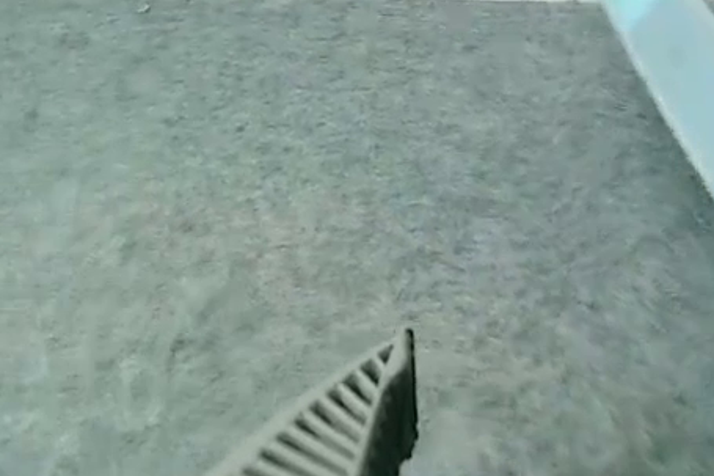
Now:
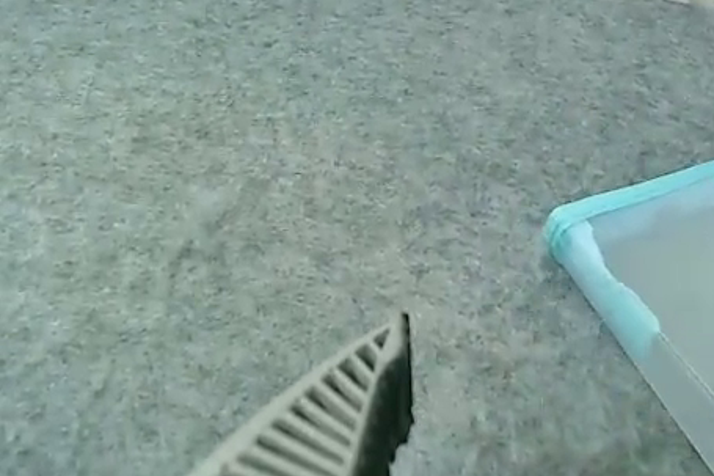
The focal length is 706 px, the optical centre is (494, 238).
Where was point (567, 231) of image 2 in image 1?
moved
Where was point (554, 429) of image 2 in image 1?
[566, 449]
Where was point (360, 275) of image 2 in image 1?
[354, 334]
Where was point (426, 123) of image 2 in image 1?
[400, 172]
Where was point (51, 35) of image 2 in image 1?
[33, 163]
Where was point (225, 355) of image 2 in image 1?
[232, 437]
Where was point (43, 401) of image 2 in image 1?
out of view
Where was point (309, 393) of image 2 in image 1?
on the gripper
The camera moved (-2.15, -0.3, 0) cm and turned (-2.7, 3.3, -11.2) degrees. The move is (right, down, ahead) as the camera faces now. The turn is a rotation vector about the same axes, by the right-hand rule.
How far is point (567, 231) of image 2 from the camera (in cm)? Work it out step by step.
Same point in image 1: it moved, so can't triangulate
Depth by eye ~ 26.2 cm
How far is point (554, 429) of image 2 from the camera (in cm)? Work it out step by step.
Same point in image 1: (566, 449)
Lens distortion: small
Corrected for the turn = (566, 449) rotated by (2.7, -3.3, 11.2) degrees = (486, 419)
Parallax in x = 486 - 554 = -68 px
Pixels from centre = 486 - 494 = -8 px
Depth = (focal length * move right - pixels from centre * move ahead) / parallax = (706 * (-2.15) - (-8) * 0) / (-68) = (-1517.9 - 0) / (-68) = -1517.9 / (-68) = 22.3 cm
